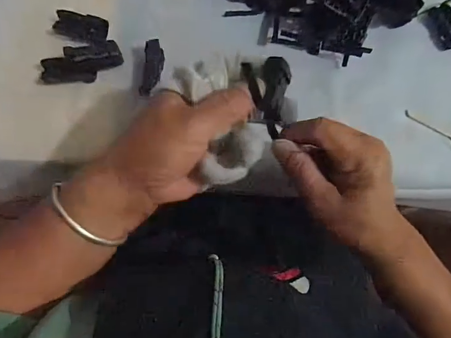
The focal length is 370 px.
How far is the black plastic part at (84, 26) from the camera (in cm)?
33.6
